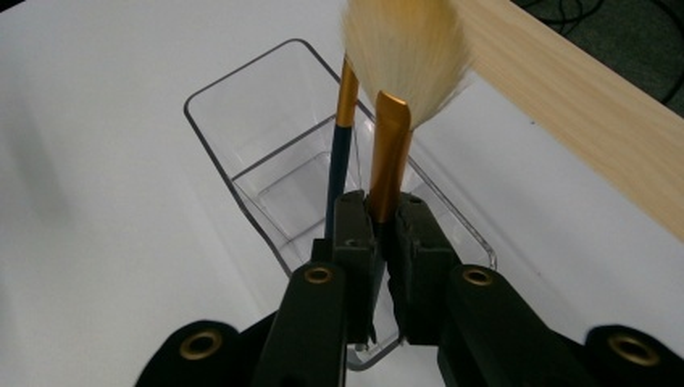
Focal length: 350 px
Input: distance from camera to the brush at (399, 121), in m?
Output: It's roughly 0.081m from the lens.
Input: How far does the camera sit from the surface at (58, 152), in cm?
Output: Depth: 27.8cm.
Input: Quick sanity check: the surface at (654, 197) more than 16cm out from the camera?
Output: Yes
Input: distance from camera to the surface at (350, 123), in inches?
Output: It's 5.5in away.
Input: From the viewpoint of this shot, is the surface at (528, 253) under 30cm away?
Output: Yes
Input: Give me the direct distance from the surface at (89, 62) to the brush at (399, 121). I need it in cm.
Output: Estimated: 35.0cm.
